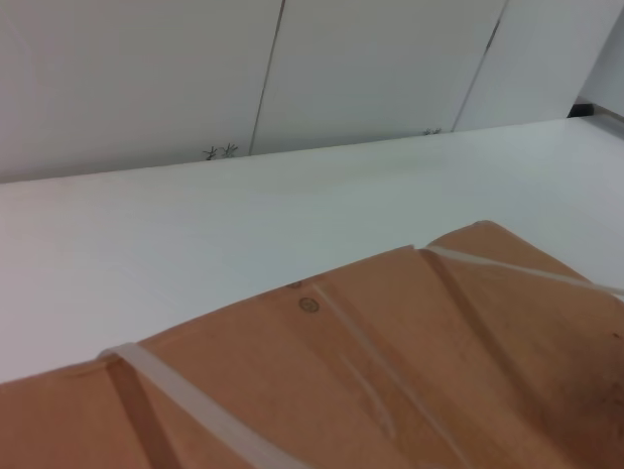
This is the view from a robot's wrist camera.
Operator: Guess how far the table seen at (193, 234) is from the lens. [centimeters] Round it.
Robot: 58cm
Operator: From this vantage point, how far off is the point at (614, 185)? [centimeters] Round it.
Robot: 93cm
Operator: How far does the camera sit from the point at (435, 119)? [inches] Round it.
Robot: 37in
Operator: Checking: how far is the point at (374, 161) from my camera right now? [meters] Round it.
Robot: 0.82m
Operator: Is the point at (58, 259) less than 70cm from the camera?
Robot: Yes
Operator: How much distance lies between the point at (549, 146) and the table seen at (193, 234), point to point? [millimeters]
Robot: 687mm
